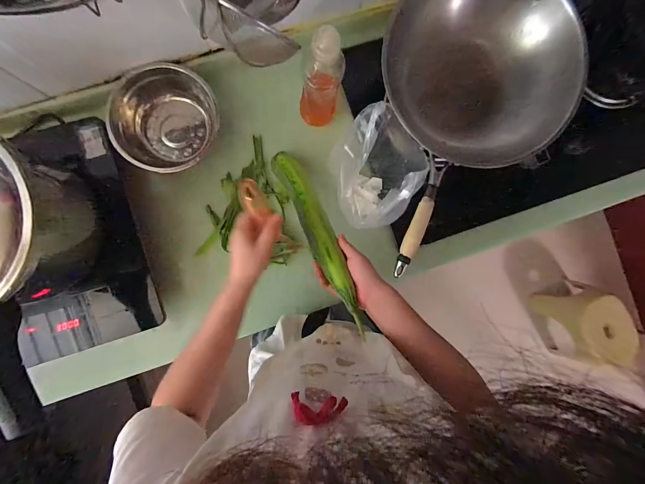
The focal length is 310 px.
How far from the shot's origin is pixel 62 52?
0.530 meters

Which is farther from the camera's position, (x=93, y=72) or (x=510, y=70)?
(x=93, y=72)

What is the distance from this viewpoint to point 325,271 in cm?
48.1

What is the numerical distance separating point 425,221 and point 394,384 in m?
0.243

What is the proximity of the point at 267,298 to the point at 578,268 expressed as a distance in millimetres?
1497

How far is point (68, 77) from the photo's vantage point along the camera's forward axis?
0.558 meters

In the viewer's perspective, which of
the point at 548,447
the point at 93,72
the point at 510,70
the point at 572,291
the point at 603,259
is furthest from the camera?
the point at 572,291

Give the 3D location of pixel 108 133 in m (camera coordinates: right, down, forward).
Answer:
(-0.384, -0.194, 0.559)

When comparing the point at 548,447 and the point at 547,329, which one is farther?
the point at 547,329

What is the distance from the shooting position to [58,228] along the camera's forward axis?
56.3 cm

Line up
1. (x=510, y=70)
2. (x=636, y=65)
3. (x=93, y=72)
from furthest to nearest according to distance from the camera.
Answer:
(x=636, y=65) > (x=93, y=72) > (x=510, y=70)

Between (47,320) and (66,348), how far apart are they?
0.240 feet

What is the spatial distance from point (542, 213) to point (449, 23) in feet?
4.502

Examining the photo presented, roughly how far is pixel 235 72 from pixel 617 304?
1.830 meters

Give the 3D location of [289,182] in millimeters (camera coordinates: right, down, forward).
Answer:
(-61, -110, 570)

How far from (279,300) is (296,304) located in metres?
0.056

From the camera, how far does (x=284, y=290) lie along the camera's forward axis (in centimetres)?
101.4

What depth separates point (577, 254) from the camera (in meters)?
1.481

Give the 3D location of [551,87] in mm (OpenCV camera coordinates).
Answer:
(376, -253, 510)

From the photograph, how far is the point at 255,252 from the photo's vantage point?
42.7 cm

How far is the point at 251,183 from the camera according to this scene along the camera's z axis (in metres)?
0.449

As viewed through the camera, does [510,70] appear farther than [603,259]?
No

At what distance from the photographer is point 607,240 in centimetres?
135.4
